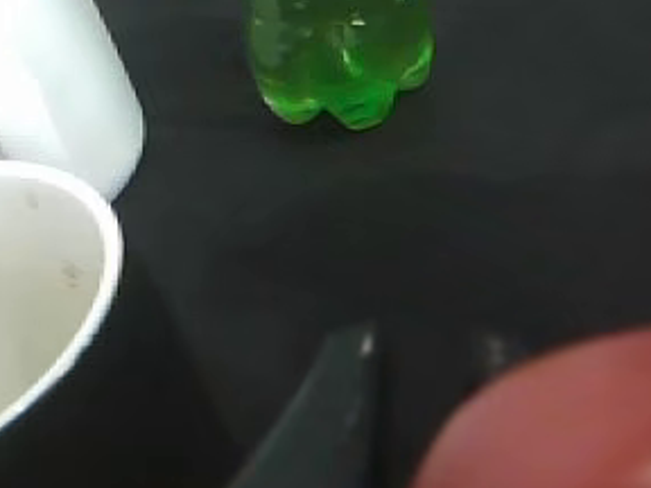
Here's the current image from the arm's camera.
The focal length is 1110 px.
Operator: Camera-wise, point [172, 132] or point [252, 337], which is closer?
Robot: Point [252, 337] is in front.
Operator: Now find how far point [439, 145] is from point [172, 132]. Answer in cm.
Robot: Best guess: 9.2 centimeters.
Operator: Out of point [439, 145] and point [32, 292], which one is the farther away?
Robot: point [439, 145]
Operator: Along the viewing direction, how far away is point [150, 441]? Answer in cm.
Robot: The depth is 20.7 centimeters.
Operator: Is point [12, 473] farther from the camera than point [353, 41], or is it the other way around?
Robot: Point [353, 41] lies farther out.
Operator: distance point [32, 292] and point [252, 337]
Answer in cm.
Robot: approx 6.7 centimeters
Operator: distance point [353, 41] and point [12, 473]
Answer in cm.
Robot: 19.1 centimeters
